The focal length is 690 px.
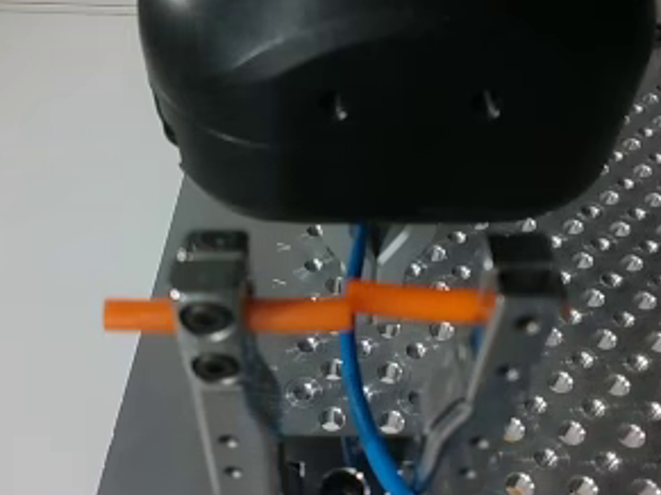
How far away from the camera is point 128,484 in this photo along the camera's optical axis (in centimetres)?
21.4

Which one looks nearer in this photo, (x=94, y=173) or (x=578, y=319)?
(x=578, y=319)

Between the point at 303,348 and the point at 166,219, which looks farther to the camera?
the point at 166,219

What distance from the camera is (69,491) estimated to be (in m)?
0.226

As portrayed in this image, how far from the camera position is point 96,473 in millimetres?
230

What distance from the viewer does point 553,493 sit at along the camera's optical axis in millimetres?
216

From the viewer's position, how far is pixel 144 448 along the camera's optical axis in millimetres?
223

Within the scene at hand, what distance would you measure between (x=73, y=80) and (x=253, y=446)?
1.271 ft

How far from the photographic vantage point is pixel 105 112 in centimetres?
38.6

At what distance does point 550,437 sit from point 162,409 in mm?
131

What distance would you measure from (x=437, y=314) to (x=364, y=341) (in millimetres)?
195

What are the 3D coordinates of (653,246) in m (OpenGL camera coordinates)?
(0.137, 0.000, -0.296)

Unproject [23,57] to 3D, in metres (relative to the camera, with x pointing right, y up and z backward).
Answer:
(-0.189, 0.117, -0.430)

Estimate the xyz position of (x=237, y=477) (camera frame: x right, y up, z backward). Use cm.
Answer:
(-1.0, -2.6, -7.6)

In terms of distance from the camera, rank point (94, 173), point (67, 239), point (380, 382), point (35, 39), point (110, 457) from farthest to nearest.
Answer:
point (35, 39) → point (94, 173) → point (67, 239) → point (380, 382) → point (110, 457)

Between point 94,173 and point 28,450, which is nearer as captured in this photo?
point 28,450

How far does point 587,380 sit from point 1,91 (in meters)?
0.349

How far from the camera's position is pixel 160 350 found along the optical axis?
0.250m

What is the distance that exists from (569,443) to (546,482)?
0.057ft

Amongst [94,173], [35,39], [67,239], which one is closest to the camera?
[67,239]

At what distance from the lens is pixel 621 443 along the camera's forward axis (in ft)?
0.753

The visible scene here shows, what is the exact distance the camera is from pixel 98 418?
0.805 feet
